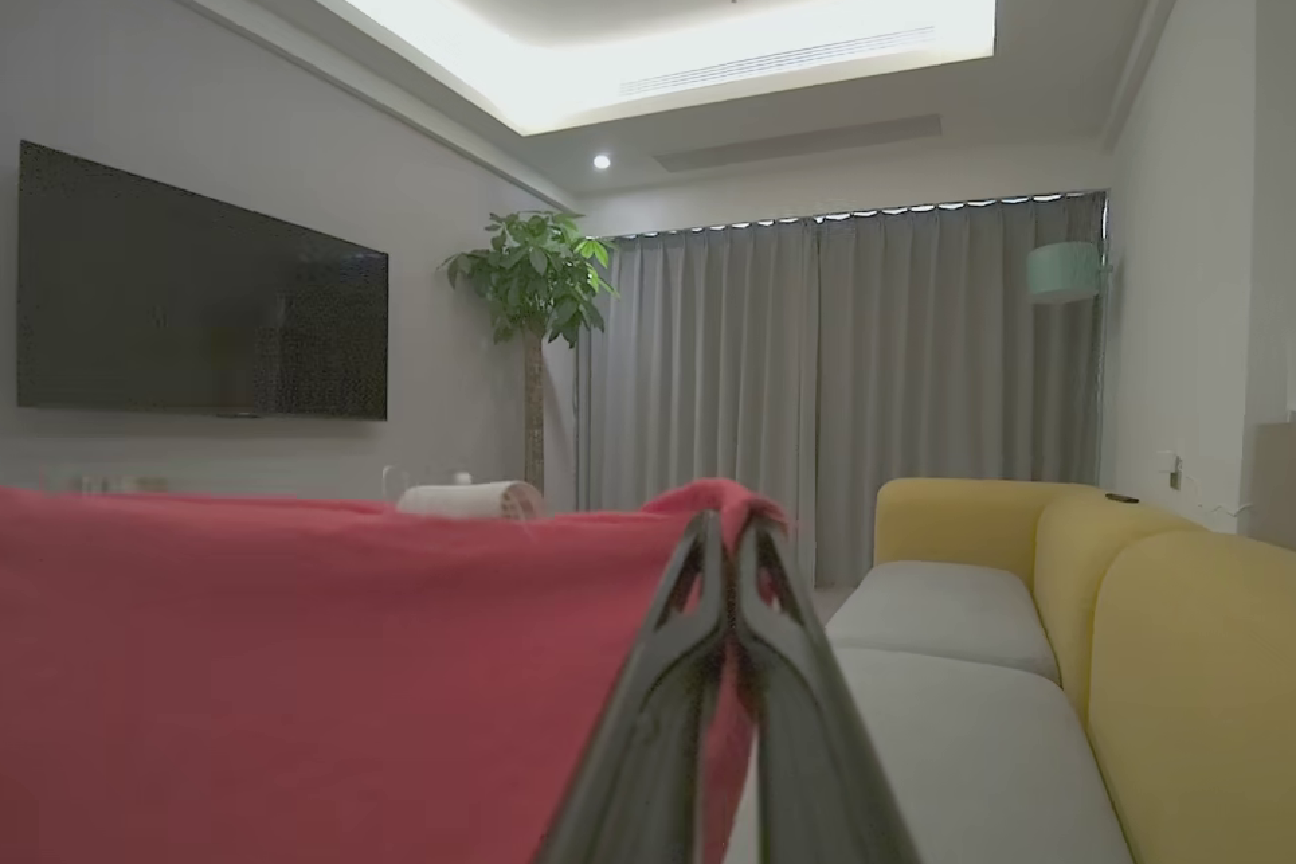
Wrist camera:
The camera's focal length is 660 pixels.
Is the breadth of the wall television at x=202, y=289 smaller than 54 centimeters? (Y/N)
N
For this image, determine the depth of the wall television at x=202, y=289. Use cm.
213.6 centimeters, roughly.
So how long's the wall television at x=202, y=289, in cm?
I'd put the wall television at x=202, y=289 at 121.4 centimeters.
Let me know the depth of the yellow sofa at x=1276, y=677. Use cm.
57.3 centimeters, roughly.
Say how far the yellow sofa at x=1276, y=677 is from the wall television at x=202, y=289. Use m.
It's about 2.833 meters.
